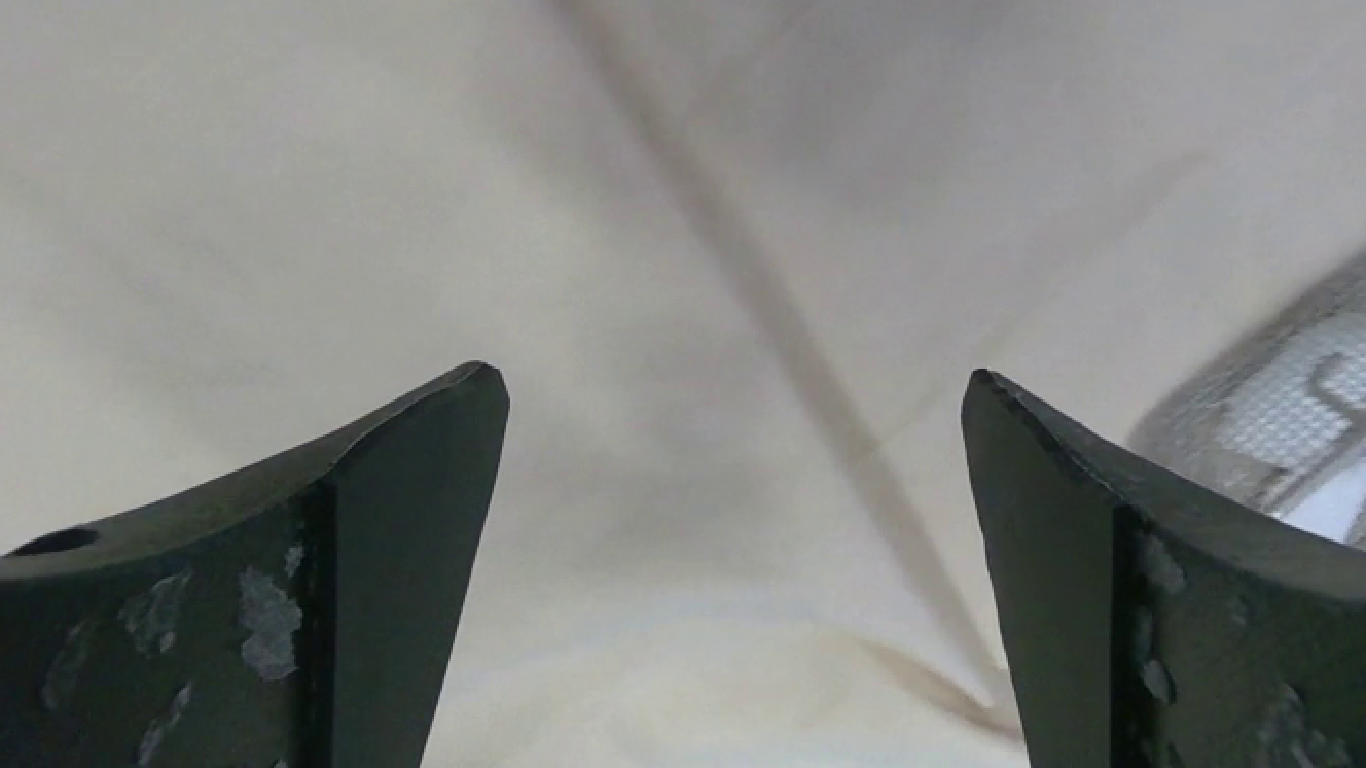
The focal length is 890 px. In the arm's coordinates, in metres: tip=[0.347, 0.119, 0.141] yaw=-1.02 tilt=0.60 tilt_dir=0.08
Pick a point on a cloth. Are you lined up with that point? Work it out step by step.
Cloth: pixel (735, 99)
Spot straight below the gripper: (622, 194)
Error right in the picture ≈ 0.034 m
Error up in the picture ≈ 0.027 m
Picture right, in the arm's axes = (cos(yaw), sin(yaw)) = (cos(-1.02), sin(-1.02)) = (0.523, -0.852)
Picture up, in the arm's axes = (-sin(yaw), cos(yaw)) = (0.852, 0.523)
Move = error right × picture right + error up × picture up = 0.034 × (0.523, -0.852) + 0.027 × (0.852, 0.523) = (0.041, -0.015) m
Goal = tip + move = (0.347, 0.119) + (0.041, -0.015) = (0.388, 0.104) m
Length of the move = √(0.041² + (-0.015)²) = 0.044 m
Lined up (within 0.02 m)? 0.044 ≥ 0.02, so no
